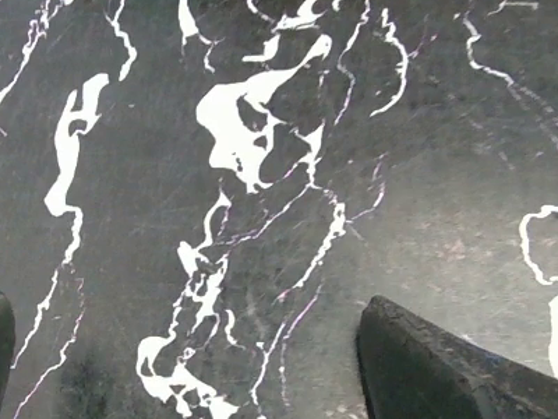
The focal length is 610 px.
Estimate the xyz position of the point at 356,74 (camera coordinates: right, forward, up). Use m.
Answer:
(0.023, 0.191, 0.041)

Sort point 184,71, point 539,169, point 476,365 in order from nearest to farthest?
point 476,365 < point 539,169 < point 184,71

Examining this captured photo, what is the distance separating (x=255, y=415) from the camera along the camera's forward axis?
0.488 feet

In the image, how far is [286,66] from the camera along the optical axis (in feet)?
0.638

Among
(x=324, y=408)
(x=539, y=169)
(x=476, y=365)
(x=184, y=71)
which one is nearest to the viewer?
(x=476, y=365)

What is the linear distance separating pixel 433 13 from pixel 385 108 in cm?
3.8

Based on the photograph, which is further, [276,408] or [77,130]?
[77,130]

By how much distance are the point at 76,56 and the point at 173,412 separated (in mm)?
125

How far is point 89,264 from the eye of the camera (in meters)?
0.169

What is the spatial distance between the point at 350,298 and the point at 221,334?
1.39 inches

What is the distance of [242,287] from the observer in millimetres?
163

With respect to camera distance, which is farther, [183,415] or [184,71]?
[184,71]

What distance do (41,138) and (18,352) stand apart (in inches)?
2.77

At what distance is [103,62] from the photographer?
0.201 metres

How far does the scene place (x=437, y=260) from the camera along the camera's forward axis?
6.44 inches

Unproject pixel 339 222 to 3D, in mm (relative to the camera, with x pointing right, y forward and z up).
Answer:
(16, 170, -4)

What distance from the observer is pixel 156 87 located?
195mm

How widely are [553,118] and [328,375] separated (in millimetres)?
96

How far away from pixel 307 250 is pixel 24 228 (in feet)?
0.281

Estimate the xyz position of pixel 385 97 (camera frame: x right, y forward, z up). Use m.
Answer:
(0.031, 0.187, 0.033)

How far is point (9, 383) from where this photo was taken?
0.155 meters

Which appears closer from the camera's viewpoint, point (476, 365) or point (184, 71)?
point (476, 365)

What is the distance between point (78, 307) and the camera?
16.3 cm
